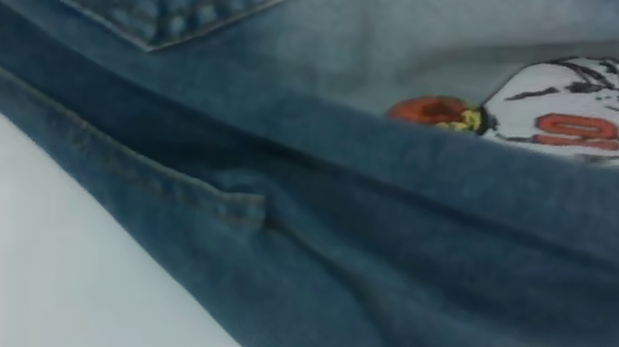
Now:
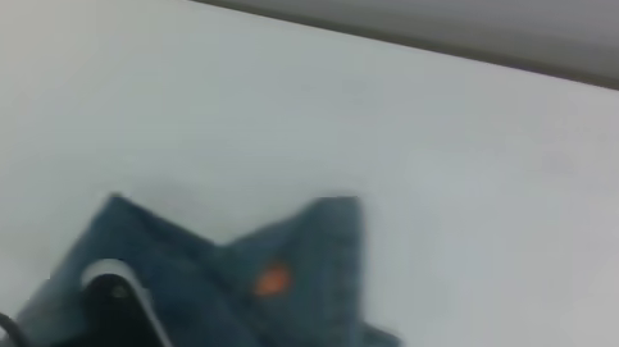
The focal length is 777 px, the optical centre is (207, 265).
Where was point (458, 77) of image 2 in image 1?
out of view
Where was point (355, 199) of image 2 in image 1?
out of view
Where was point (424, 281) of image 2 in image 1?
out of view
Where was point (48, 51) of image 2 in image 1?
out of view
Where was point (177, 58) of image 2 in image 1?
out of view
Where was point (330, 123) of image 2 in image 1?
out of view
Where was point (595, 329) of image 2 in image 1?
out of view
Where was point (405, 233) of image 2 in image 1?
out of view
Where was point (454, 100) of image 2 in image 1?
out of view
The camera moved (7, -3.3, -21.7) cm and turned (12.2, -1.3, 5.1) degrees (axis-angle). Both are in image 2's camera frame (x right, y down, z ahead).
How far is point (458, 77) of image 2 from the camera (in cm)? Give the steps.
Same point in image 1: out of view, so can't triangulate
Depth: about 50.1 cm
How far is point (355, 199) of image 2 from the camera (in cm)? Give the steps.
Same point in image 1: out of view, so can't triangulate
Depth: about 49.0 cm
